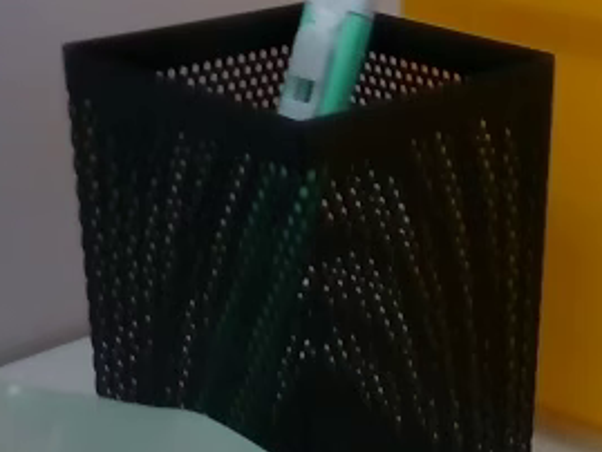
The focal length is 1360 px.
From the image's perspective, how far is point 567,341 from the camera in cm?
34.3

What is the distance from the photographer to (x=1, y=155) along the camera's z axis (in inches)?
14.89

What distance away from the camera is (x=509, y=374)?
29.4cm

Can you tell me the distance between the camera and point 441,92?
0.256 meters

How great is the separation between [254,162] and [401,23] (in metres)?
0.077

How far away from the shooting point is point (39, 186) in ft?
1.274

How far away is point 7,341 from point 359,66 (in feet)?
0.479

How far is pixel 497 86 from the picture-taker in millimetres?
265

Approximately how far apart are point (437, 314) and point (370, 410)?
2.4cm

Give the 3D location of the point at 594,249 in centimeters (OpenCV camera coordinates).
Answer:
(7.1, 0.5, 32.6)

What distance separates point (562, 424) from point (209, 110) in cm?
15.4

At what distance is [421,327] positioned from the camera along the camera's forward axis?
0.271m

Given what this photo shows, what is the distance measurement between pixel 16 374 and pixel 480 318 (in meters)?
0.159

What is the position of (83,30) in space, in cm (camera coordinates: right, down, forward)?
(-5.8, -5.2, 38.5)

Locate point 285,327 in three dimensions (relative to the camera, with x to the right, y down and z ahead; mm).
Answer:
(-3, 19, 253)

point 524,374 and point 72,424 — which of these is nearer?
point 72,424

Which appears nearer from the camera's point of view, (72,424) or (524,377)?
(72,424)

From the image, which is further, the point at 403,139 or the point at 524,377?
the point at 524,377

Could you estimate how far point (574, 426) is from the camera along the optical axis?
0.354 meters

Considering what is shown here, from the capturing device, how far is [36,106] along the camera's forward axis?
0.381m

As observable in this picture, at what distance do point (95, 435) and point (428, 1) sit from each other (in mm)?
140
